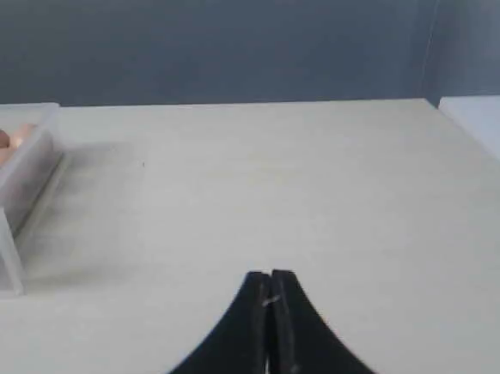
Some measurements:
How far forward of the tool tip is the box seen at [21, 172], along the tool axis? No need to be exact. 30 centimeters.
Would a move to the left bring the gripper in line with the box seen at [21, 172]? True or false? True
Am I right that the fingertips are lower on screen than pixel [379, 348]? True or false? False.
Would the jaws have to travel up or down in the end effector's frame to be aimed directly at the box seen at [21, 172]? Down.
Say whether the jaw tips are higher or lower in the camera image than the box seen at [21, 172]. Lower.
